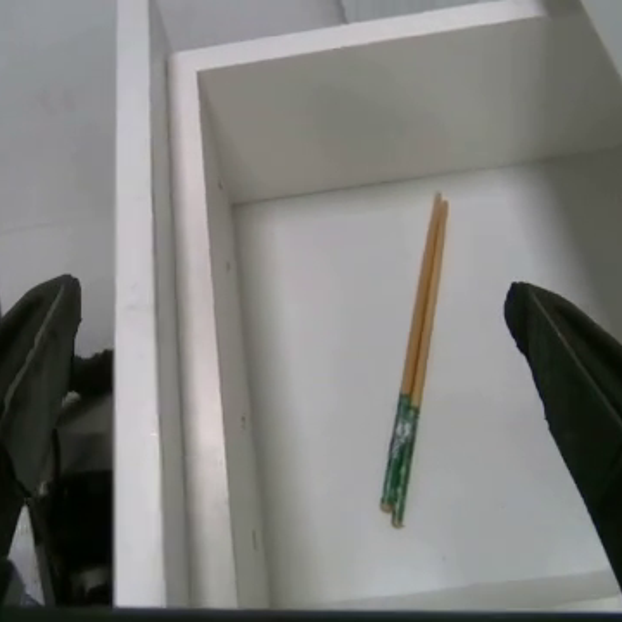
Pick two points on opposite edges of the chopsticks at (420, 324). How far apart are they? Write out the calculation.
Real size ~ 22.8 cm
Opposite edges: (390, 518), (441, 195)
Apparent size = sqrt((441 - 390)**2 + (518 - 195)**2) = 327 px
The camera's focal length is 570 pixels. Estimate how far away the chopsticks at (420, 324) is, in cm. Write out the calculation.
Distance = focal length * real size / apparent size = 570 * 22.8 / 327 = 39.7 cm
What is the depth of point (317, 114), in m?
0.370
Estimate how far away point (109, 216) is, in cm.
95.7
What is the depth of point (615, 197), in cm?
40.3
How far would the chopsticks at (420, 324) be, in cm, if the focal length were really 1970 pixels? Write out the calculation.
Distance = focal length * real size / apparent size = 1970 * 22.8 / 327 = 137.4 cm
